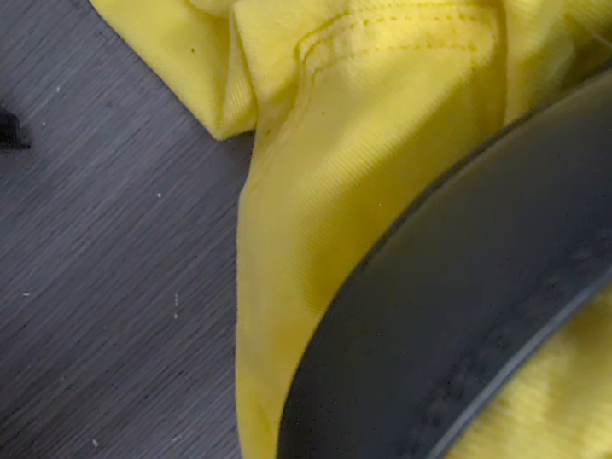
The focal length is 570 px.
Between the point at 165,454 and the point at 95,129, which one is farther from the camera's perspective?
the point at 95,129

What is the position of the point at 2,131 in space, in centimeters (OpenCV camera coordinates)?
(-12.1, -3.5, 23.2)

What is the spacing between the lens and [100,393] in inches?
8.38

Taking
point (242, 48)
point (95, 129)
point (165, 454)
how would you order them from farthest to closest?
1. point (95, 129)
2. point (165, 454)
3. point (242, 48)

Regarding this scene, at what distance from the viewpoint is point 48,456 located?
0.210m

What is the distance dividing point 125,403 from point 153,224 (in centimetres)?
6.5

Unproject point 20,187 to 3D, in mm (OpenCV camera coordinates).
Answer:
(-117, -15, 235)

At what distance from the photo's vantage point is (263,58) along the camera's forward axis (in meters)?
0.157

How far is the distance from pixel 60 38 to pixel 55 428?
0.149 m

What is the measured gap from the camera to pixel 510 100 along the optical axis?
14.0cm

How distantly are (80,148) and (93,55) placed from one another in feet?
0.120

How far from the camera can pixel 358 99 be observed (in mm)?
140

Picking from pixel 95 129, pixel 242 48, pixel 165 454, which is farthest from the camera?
pixel 95 129

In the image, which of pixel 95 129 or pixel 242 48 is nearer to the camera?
pixel 242 48

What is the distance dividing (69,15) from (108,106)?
42 mm

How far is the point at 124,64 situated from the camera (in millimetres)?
240

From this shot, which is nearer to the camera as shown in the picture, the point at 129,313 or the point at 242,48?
the point at 242,48

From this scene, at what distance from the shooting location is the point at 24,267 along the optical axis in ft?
0.746

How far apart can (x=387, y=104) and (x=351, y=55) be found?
0.016m

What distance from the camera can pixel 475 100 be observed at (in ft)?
0.462

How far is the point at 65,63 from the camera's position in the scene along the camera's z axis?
0.243 meters

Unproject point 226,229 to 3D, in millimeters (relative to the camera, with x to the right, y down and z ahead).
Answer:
(-30, 1, 220)

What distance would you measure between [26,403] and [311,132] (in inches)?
6.21
